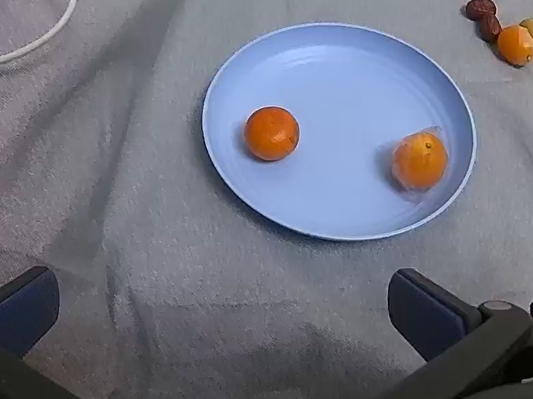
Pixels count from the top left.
Query: If a report wrongly lists one of the orange at <273, 127> or the light blue plate at <356, 90> as the smaller, which one does it list? Format: JSON
Result: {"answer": "the light blue plate"}
Query: After turning this image 90 degrees to the right, is the light blue plate at <356, 90> in the top or bottom half? Format: JSON
Result: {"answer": "bottom"}
Query: If the orange at <273, 127> were laid flat and centered on top of the light blue plate at <356, 90>, would it overhang the edges? Format: JSON
Result: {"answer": "no"}
